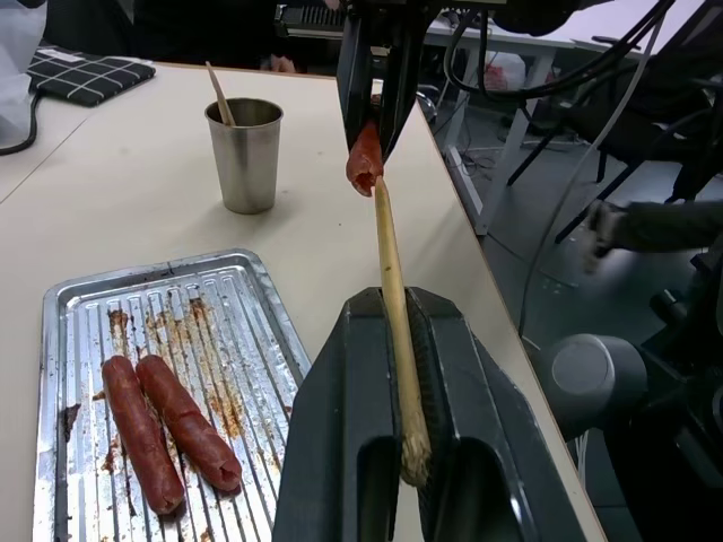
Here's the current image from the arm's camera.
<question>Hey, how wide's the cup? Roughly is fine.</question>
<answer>5 centimetres.</answer>
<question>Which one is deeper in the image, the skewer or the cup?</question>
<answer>The cup.</answer>
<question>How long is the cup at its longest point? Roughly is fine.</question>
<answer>10 centimetres.</answer>
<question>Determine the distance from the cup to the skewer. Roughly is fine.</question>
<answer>30 centimetres.</answer>
